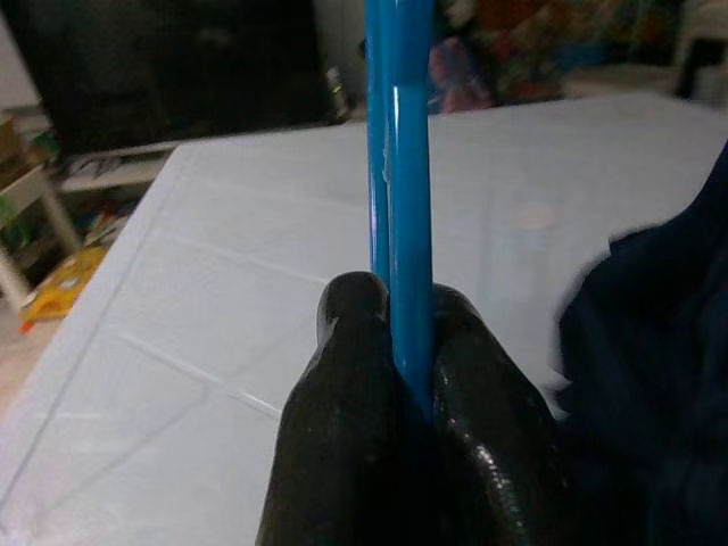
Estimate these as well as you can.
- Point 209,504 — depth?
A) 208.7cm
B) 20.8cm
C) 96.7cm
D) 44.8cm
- B
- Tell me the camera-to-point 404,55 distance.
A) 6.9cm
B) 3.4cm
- A
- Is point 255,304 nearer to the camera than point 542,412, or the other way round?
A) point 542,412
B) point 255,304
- A
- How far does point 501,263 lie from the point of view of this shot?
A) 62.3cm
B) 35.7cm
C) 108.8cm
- B
